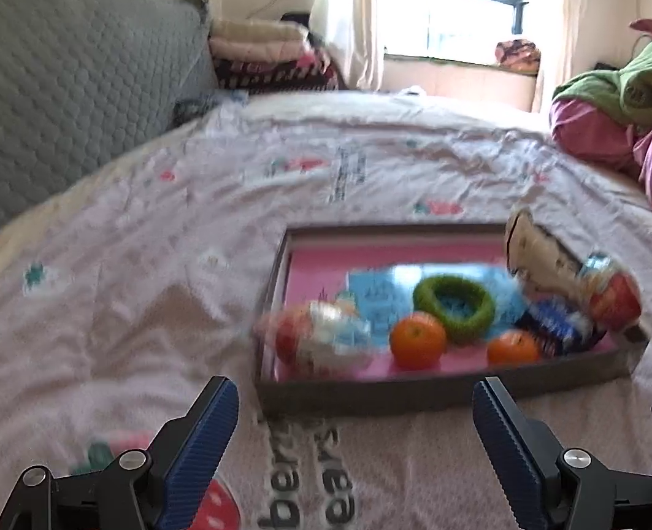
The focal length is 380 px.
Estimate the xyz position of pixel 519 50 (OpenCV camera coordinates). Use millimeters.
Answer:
(1486, -1737, 2374)

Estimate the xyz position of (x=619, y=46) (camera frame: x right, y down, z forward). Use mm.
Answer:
(2479, -1968, 2136)

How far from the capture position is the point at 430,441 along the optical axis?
0.679ft

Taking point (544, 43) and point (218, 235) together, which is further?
point (544, 43)

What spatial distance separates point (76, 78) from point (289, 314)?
0.894 m

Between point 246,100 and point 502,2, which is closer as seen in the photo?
point 246,100

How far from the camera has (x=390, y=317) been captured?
0.315 m

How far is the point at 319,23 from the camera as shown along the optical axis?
2.286 m

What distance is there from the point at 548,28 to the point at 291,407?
3.338 meters

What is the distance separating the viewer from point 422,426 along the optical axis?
0.717ft

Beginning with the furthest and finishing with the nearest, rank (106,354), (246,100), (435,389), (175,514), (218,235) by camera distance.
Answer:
1. (246,100)
2. (218,235)
3. (106,354)
4. (435,389)
5. (175,514)

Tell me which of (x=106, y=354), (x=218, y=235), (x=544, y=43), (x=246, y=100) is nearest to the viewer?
(x=106, y=354)

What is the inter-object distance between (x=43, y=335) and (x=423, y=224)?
419 millimetres

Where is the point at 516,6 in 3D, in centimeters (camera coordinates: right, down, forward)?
(175.6, -253.7, 267.6)

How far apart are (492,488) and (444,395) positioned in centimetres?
6.9

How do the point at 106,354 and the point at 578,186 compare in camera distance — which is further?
the point at 578,186

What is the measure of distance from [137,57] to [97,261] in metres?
0.930

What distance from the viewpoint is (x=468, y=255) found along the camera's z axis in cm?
39.8

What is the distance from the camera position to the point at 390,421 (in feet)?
0.734

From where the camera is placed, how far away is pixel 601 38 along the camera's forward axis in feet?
6.994

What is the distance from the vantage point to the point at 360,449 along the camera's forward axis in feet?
0.679

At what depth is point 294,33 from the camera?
1.683m

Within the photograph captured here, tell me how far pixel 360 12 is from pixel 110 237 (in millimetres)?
2530
